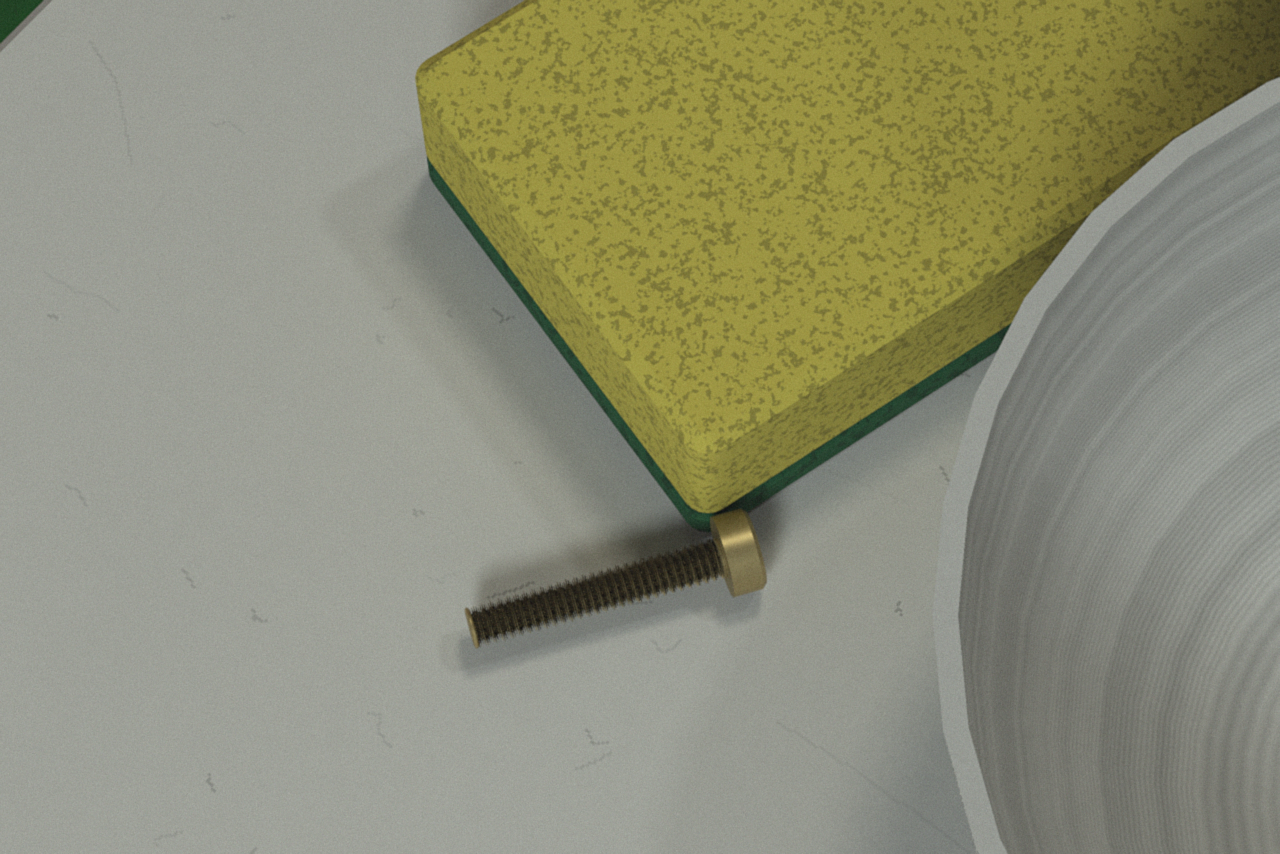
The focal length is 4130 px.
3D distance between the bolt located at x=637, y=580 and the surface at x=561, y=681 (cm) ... 1.7
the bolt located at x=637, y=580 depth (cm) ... 55.9
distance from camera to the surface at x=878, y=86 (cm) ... 56.2
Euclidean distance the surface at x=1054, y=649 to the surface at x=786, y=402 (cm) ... 4.9
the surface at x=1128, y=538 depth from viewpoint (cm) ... 54.1
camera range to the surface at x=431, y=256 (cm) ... 58.7
